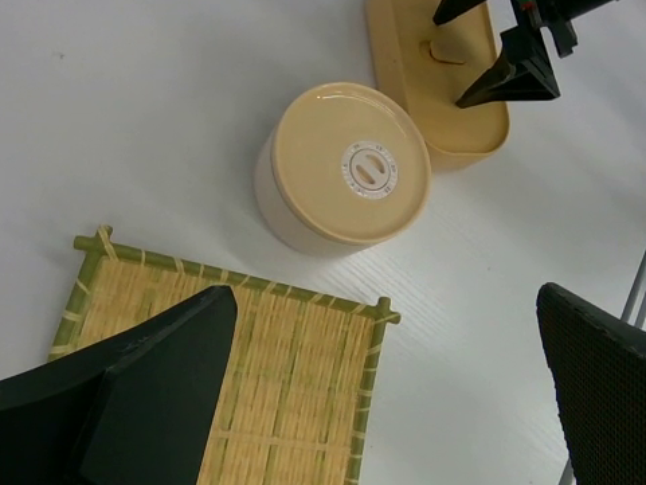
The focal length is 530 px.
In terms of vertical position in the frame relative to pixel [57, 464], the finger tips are further up.
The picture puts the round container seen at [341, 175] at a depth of 35.5 centimetres.
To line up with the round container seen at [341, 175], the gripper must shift left.
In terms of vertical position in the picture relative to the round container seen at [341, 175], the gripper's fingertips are further down.
